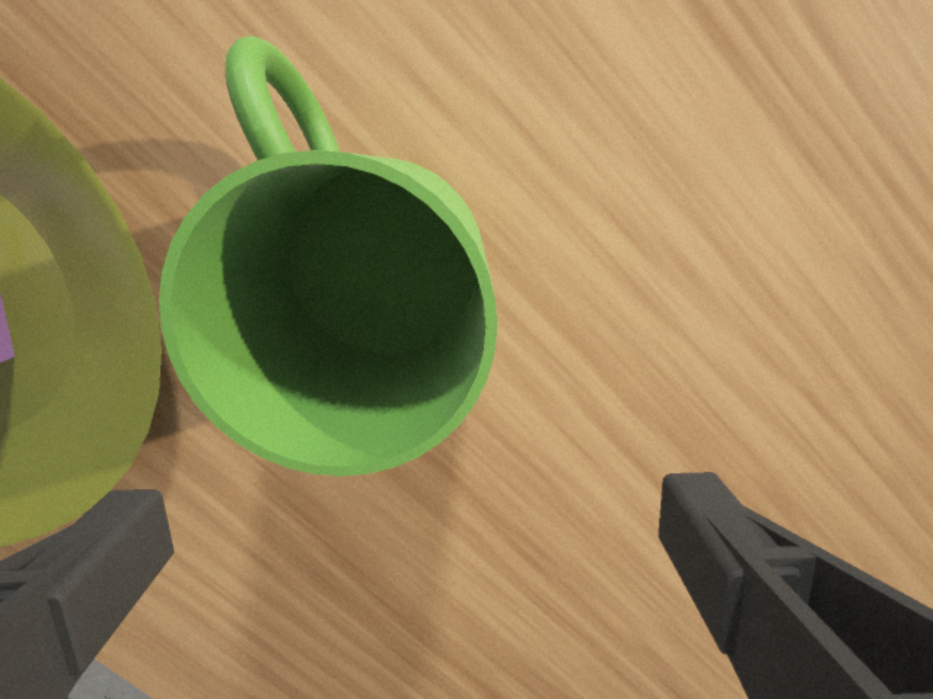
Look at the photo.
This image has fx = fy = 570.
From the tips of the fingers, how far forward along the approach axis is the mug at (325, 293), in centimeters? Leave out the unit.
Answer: 15.5
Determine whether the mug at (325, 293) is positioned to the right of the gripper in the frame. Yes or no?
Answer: No
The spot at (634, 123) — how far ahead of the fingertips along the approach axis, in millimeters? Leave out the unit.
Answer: 157
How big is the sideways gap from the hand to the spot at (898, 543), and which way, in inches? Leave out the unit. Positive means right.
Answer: 9.1
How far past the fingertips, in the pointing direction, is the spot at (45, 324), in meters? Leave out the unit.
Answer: 0.156
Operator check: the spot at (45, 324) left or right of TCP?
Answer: left
